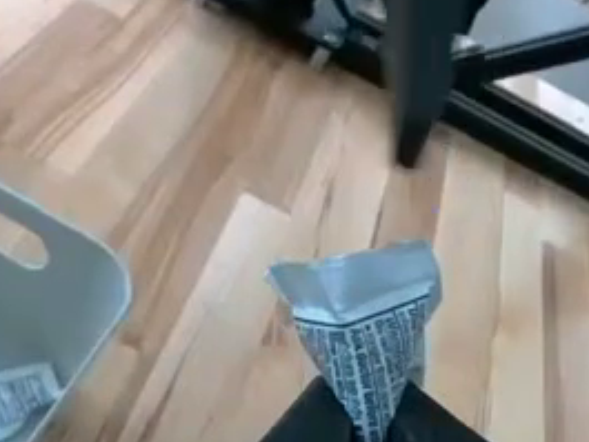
- Depth to the point at (203, 112), please. Round it. Don't use digits.
- forty-nine centimetres
- So how far away from us is the point at (45, 67) in this picture? Round it. Don't use digits.
- forty-six centimetres
- Depth to the point at (154, 332), please. Round it. Don't use digits.
- thirty-five centimetres
- What depth does the camera see the point at (110, 392) at? Round it. Don't use digits.
- thirty-two centimetres
- Tell me which of the point at (336, 172) and the point at (123, 376) sits nearer to the lens.
- the point at (123, 376)
- How far into the scene is the point at (118, 143), counting from the camera? Round it. Don't use digits.
- forty-four centimetres
